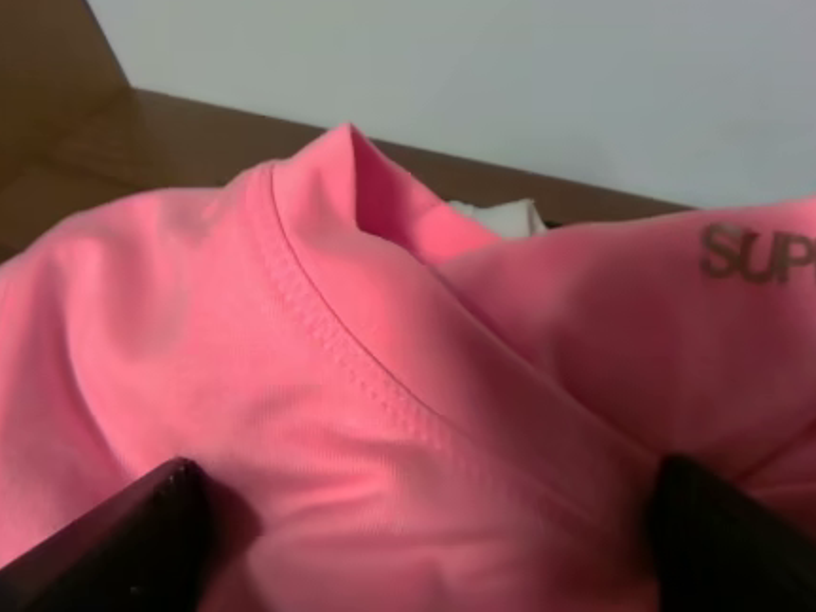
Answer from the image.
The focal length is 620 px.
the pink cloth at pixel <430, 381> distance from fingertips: 0.7 in.
